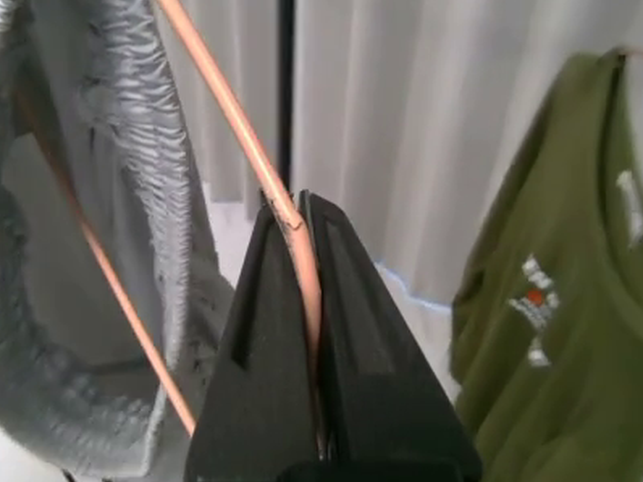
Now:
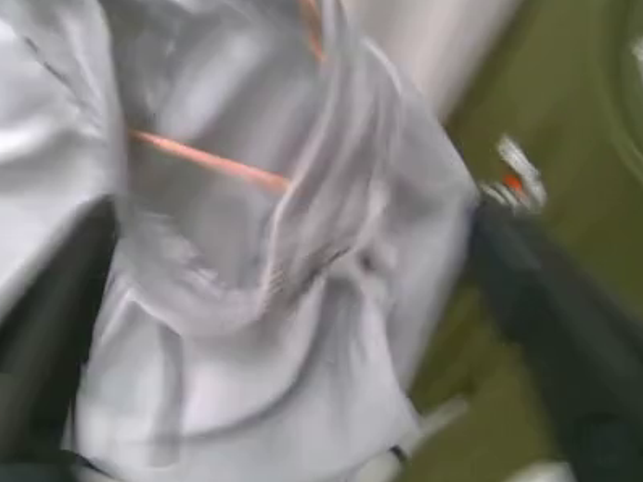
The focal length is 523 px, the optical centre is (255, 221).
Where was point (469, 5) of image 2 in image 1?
[464, 108]
